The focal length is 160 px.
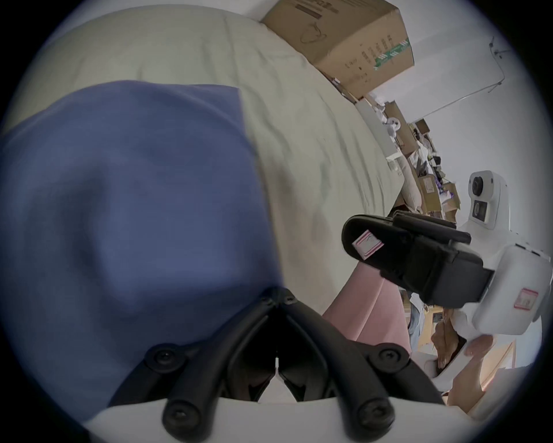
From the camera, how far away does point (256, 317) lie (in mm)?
74

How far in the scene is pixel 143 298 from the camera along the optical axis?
6.5cm

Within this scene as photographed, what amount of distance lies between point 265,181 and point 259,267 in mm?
71

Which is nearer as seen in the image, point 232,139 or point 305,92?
point 232,139

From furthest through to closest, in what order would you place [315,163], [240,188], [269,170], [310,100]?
1. [310,100]
2. [315,163]
3. [269,170]
4. [240,188]

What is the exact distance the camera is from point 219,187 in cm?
11.1

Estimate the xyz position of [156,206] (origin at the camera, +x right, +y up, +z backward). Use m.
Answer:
(-0.073, 0.010, -0.082)

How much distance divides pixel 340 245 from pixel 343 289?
0.05 m

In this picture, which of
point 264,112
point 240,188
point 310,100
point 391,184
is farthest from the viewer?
point 391,184

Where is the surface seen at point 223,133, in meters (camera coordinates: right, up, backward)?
(-0.046, 0.076, -0.123)

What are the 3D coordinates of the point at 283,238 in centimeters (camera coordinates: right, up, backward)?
(0.5, -1.3, -13.4)

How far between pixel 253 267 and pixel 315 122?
0.790 ft

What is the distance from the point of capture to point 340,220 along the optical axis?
0.19 meters

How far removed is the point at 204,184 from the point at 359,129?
497 millimetres

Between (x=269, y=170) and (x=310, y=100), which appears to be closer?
(x=269, y=170)

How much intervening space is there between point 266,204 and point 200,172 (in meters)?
0.06

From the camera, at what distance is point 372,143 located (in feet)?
1.49

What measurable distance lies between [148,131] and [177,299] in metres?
0.12

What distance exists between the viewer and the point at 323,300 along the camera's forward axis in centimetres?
14.7

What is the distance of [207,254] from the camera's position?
0.10 m

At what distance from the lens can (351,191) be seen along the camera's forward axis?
0.753 ft

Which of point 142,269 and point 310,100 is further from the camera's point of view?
point 310,100

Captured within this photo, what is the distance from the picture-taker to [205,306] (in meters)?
0.09
